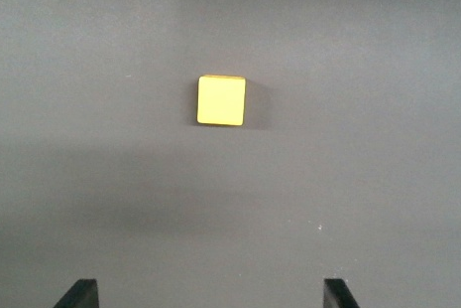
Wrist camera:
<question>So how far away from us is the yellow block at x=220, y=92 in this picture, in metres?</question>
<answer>0.423 m</answer>
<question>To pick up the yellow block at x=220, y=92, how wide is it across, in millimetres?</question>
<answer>50 mm</answer>
